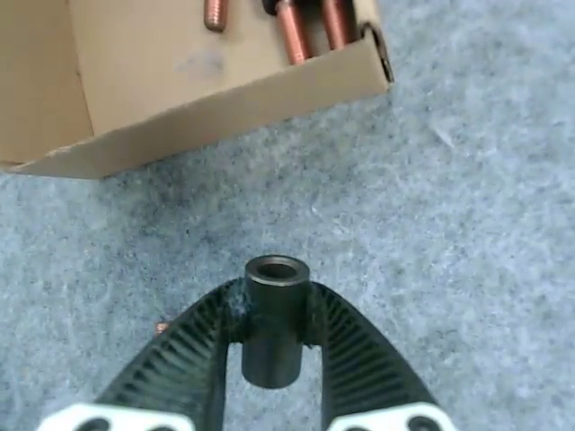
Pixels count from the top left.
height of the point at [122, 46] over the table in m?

around 0.000m

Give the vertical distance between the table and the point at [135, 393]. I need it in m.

around 0.095m

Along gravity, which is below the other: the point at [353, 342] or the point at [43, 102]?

the point at [43, 102]

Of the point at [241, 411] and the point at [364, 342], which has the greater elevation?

the point at [364, 342]

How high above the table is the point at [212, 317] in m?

around 0.068m

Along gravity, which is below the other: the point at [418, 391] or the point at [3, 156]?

the point at [3, 156]

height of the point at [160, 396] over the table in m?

around 0.093m

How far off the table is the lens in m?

around 0.160m

